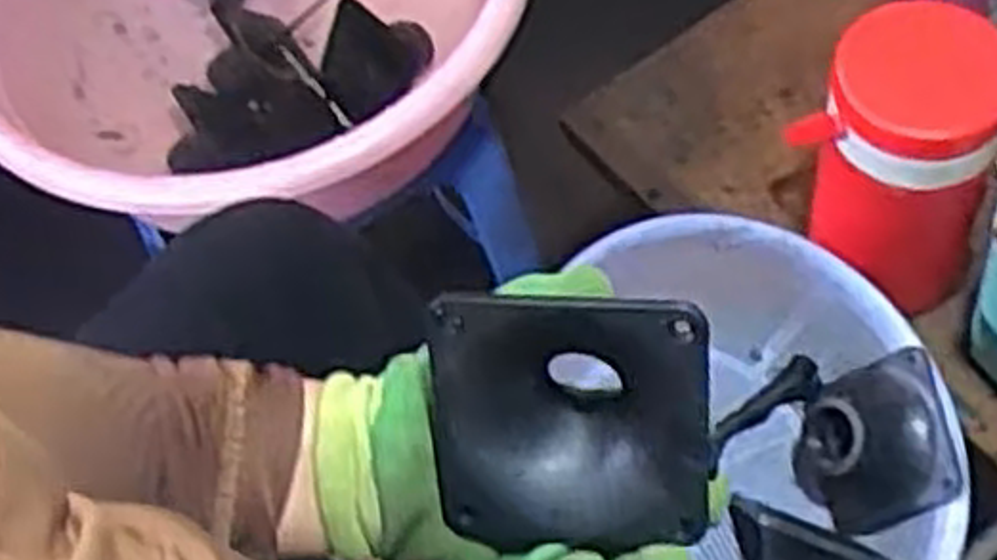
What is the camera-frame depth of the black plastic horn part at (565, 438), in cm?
47.2
